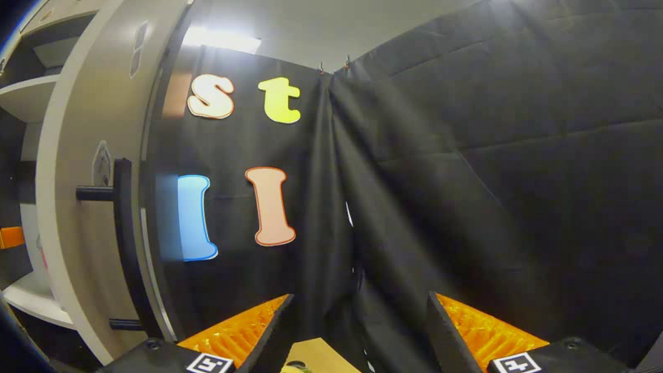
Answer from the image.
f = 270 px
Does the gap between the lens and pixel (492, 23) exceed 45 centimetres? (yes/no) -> Yes
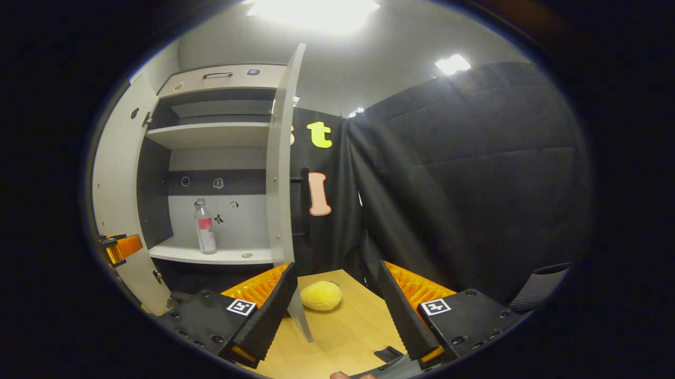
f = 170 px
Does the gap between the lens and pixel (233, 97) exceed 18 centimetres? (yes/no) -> Yes
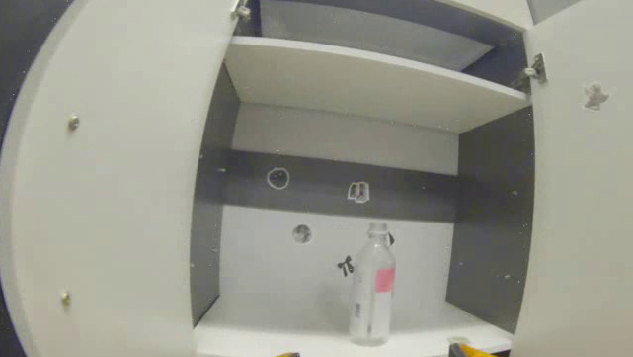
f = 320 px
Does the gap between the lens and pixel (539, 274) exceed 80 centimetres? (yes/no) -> No
